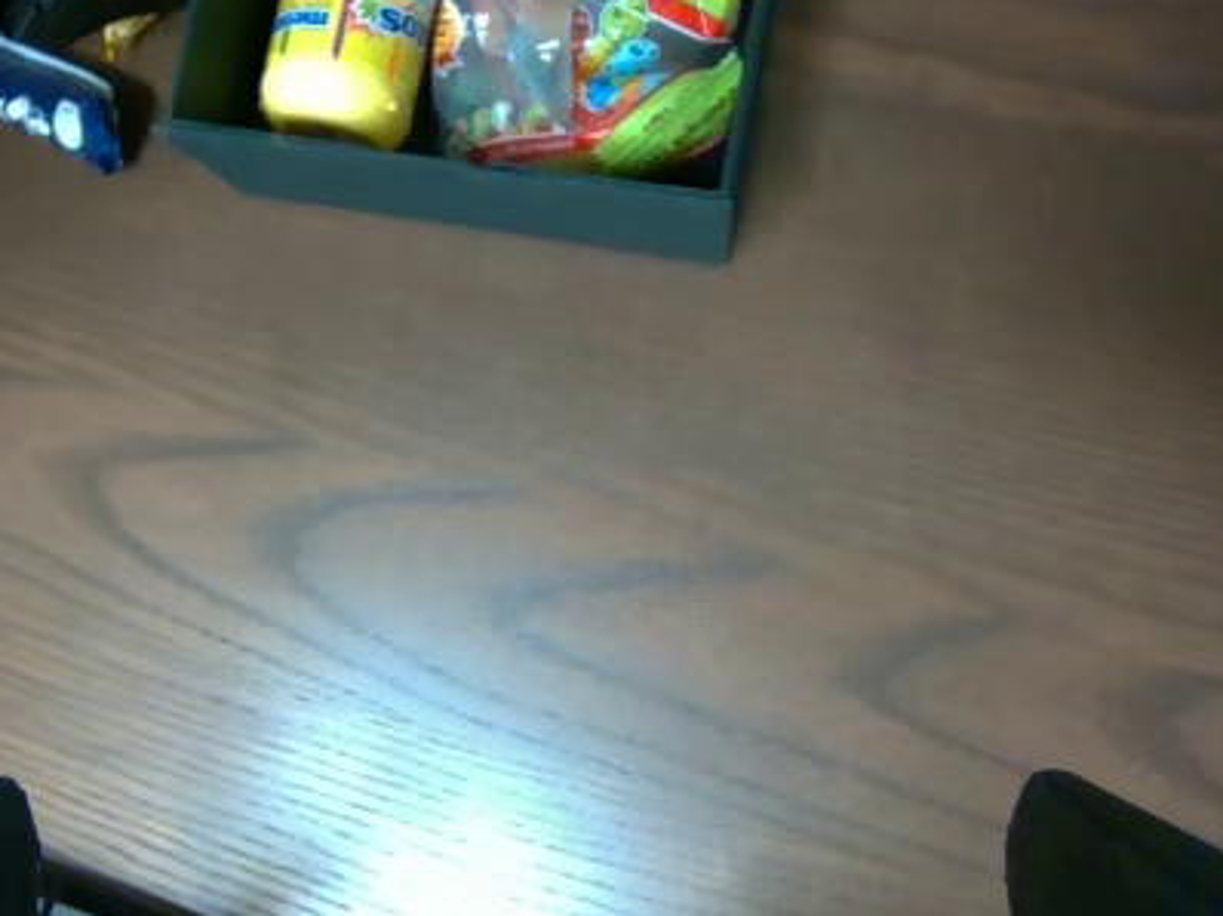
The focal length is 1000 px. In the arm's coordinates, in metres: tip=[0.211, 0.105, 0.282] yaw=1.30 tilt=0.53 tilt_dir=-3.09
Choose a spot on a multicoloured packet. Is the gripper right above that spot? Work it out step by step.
Multicoloured packet: pixel (588, 63)
Spot straight below the gripper: (649, 630)
Offset right in the image ≈ -0.019 m
Offset up in the image ≈ 0.206 m
Image right, in the arm's axes = (cos(yaw), sin(yaw)) = (cos(1.30), sin(1.30)) = (0.267, 0.964)
Image up, in the arm's axes = (-sin(yaw), cos(yaw)) = (-0.964, 0.267)
Move = offset right × image right + offset up × image up = -0.019 × (0.267, 0.964) + 0.206 × (-0.964, 0.267) = (-0.204, 0.037) m
Goal = tip + move = (0.211, 0.105) + (-0.204, 0.037) = (0.007, 0.142) m
Length of the move = √((-0.204)² + 0.037²) = 0.207 m
Lined up (within 0.02 m)? 0.207 ≥ 0.02, so no
